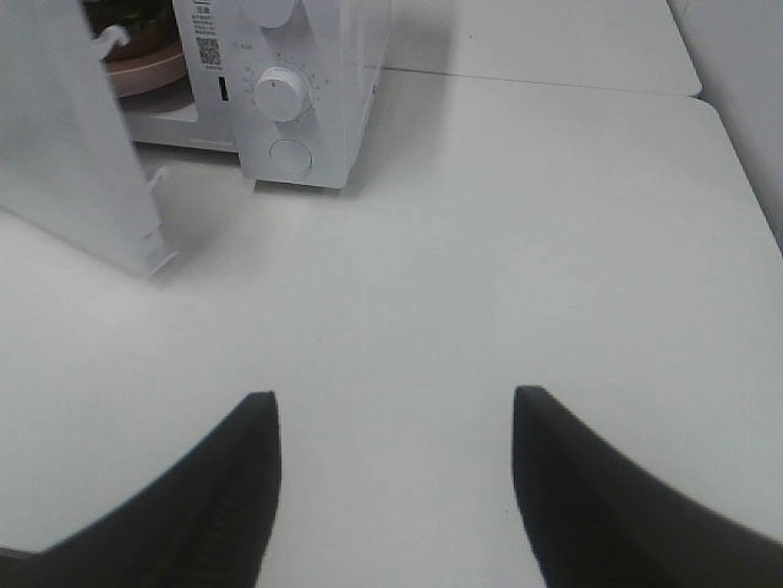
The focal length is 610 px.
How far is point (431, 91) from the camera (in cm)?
68.8
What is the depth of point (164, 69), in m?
0.525
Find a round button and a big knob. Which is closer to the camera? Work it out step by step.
Round button: at (289, 153), depth ≈ 51.2 cm
Big knob: at (282, 88), depth ≈ 45.0 cm
Comparison: 45.0 < 51.2
Closer to the camera: big knob
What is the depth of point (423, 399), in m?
0.411
